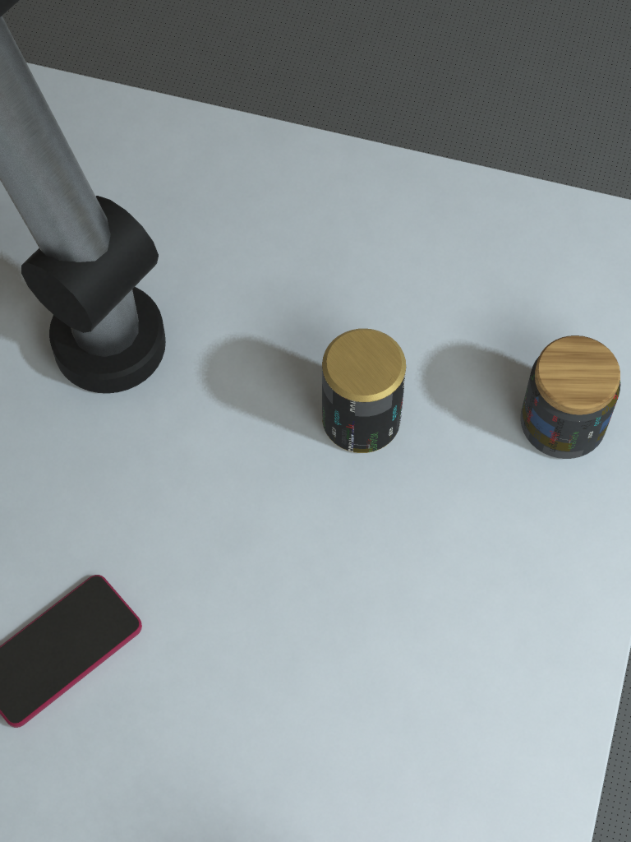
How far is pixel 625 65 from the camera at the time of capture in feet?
8.784

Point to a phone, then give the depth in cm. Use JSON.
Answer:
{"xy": [62, 648], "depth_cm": 134.1}

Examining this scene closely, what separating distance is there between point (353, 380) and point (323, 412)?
0.270 feet

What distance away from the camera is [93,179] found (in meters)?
1.579

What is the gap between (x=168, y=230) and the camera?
1.550 meters

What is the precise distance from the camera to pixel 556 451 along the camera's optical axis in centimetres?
141.6

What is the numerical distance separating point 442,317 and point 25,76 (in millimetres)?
493

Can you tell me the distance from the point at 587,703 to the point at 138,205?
66.3cm

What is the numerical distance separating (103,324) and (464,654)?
43.6 cm

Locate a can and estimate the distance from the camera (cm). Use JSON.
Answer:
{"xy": [362, 390], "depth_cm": 134.1}

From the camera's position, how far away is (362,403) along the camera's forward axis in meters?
1.343

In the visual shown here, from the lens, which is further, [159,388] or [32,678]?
[159,388]

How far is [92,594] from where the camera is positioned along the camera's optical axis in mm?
1364

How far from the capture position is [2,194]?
157.1cm

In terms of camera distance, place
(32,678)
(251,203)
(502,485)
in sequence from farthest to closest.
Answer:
(251,203), (502,485), (32,678)

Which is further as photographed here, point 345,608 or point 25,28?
point 25,28

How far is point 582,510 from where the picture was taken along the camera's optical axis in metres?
1.409

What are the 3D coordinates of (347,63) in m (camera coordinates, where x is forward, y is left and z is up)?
(2.681, -0.056, 0.621)

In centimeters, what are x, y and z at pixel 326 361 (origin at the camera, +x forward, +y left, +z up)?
(135.4, -1.0, 5.2)
